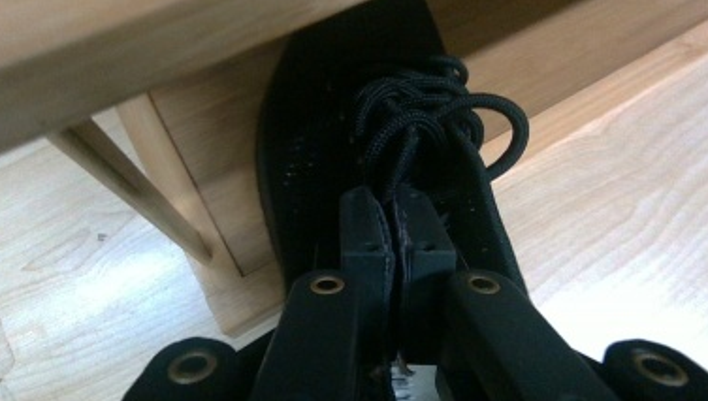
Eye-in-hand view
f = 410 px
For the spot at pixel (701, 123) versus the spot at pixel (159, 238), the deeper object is the spot at pixel (701, 123).
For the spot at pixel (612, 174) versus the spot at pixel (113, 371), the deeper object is the spot at pixel (612, 174).
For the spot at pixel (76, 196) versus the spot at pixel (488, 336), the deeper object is the spot at pixel (76, 196).
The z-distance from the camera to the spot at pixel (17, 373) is 190 millimetres.
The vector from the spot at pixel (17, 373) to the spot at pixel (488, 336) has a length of 232 millimetres.
